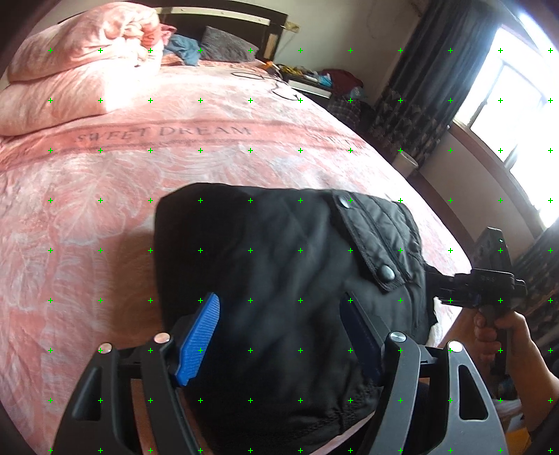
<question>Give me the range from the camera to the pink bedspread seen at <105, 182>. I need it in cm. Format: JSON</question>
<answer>{"result_cm": 24}</answer>
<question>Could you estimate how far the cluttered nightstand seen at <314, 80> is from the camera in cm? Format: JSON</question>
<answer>{"result_cm": 145}</answer>
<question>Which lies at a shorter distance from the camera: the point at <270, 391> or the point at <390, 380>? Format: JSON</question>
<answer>{"result": "point at <390, 380>"}</answer>
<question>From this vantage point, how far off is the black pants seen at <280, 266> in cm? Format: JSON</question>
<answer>{"result_cm": 16}</answer>
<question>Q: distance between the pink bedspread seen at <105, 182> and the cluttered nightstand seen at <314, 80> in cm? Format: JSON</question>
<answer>{"result_cm": 184}</answer>
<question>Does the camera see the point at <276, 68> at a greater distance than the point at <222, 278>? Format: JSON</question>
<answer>{"result": true}</answer>
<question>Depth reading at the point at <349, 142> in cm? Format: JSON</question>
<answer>{"result_cm": 63}</answer>
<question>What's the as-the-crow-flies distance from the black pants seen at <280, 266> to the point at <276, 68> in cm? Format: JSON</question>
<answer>{"result_cm": 157}</answer>
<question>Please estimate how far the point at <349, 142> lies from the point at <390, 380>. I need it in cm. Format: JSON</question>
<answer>{"result_cm": 71}</answer>
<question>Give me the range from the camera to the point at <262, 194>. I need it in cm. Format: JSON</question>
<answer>{"result_cm": 19}</answer>
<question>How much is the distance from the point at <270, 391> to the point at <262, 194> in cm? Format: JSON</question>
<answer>{"result_cm": 16}</answer>
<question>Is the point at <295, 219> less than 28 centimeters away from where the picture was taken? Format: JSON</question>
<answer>{"result": true}</answer>
